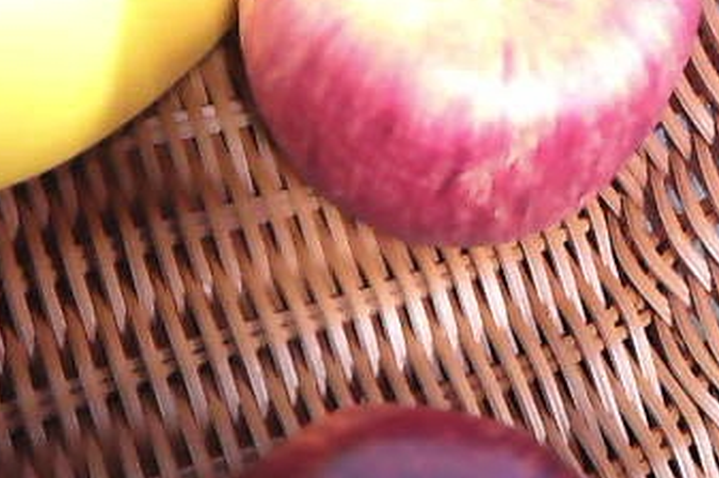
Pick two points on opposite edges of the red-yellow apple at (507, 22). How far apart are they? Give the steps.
Physical size ≈ 6.4 cm
Edges: (240, 22), (698, 22)
Size in the image = 698 - 240 = 458 px
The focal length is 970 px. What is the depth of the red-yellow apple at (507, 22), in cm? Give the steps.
Distance from the camera = focal length * physical size / size in the image = 970 * 6.4 / 458 = 13.6 cm
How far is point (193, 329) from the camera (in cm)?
17.4
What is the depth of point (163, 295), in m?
0.172
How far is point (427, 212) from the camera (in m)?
0.139
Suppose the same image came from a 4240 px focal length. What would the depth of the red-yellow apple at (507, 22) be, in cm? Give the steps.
Distance from the camera = focal length * physical size / size in the image = 4240 * 6.4 / 458 = 59.2 cm
